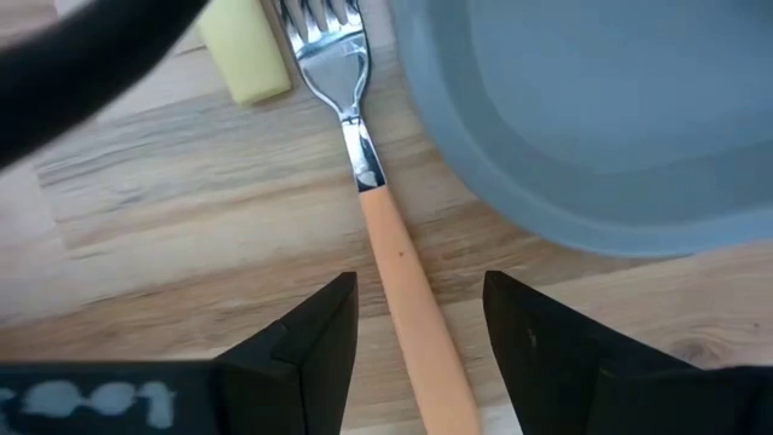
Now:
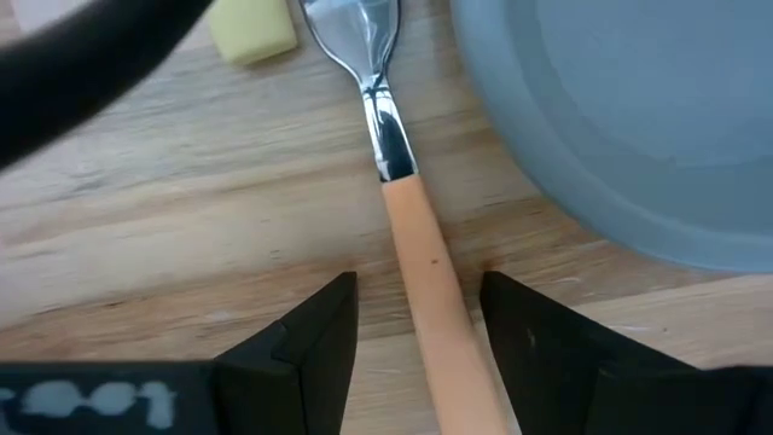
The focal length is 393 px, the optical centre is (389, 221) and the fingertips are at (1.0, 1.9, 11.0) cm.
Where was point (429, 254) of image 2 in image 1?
[397, 248]
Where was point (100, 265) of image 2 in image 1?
[141, 262]
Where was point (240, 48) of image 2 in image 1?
[248, 91]
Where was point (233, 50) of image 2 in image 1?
[242, 92]
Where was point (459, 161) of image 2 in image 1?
[422, 173]
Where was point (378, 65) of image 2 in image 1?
[354, 100]
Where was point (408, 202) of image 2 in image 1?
[380, 207]
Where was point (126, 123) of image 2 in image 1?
[161, 150]
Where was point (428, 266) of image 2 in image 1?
[397, 259]
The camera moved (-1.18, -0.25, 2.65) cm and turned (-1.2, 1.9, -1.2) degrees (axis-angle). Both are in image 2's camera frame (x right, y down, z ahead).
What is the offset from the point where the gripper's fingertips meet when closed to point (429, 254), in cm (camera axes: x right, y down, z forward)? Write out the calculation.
Match in image 1: (397, 248)
Lens distortion: small
Without the rotation = (397, 248) rotated by (1.2, -1.9, 1.2) degrees = (383, 240)
Parallax in x = 383 - 429 = -46 px
Pixels from centre = 383 - 389 = -6 px
Depth = (focal length * move right - pixels from centre * move ahead) / parallax = (393 * (-1.18) - (-6) * 2.65) / (-46) = (-463.74 - (-15.9)) / (-46) = -447.84 / (-46) = 9.7 cm
Right of the camera = (x - centre x) * depth / focal length = (429 - 389) * 9.7 / 393 = 1.0 cm
Down from the camera = (y - centre y) * depth / focal length = (254 - 221) * 9.7 / 393 = 0.8 cm
Offset = (right, down, depth) - fingertips = (1.0, 0.8, 9.7) - (1.0, 1.9, 11.0) = (0.0, -1.1, -1.3) cm
Between the fingers? maybe
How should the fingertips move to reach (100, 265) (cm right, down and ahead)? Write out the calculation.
Match in image 1: (141, 262)
Lens distortion: small
Without the rotation = (141, 262) rotated by (1.2, -1.9, 1.2) degrees = (122, 249)
Parallax in x = 122 - 100 = 22 px
Pixels from centre = 122 - 389 = -267 px
Depth = (focal length * move right - pixels from centre * move ahead) / parallax = (393 * (-1.18) - (-267) * 2.65) / 22 = (-463.74 - (-707.55)) / 22 = 243.81 / 22 = 11.1 cm
Right of the camera = (x - centre x) * depth / focal length = (100 - 389) * 11.1 / 393 = -8.2 cm
Down from the camera = (y - centre y) * depth / focal length = (265 - 221) * 11.1 / 393 = 1.2 cm
Offset = (right, down, depth) - fingertips = (-8.2, 1.2, 11.1) - (1.0, 1.9, 11.0) = (-9.2, -0.7, 0.1) cm
Between the fingers? no
